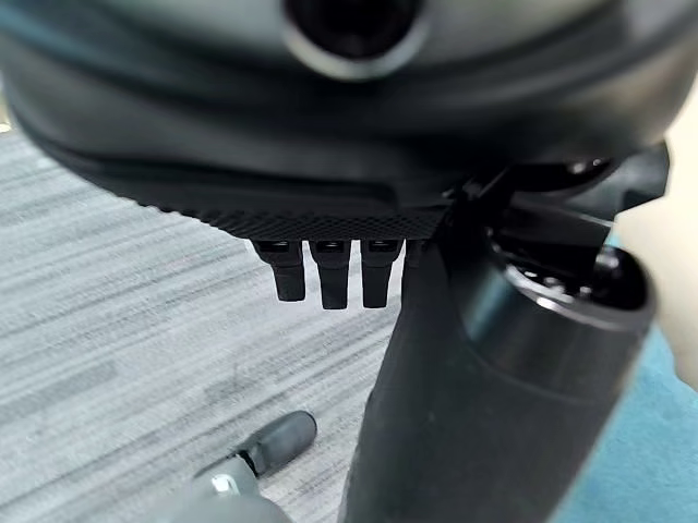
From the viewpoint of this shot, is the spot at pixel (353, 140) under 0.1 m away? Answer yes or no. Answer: yes
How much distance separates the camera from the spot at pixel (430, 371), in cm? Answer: 7.0 cm
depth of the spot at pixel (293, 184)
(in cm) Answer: 6.3 cm
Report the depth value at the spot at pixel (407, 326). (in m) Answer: 0.080 m
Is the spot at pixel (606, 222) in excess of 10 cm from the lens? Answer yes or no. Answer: no
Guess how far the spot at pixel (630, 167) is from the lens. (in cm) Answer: 6.1 cm
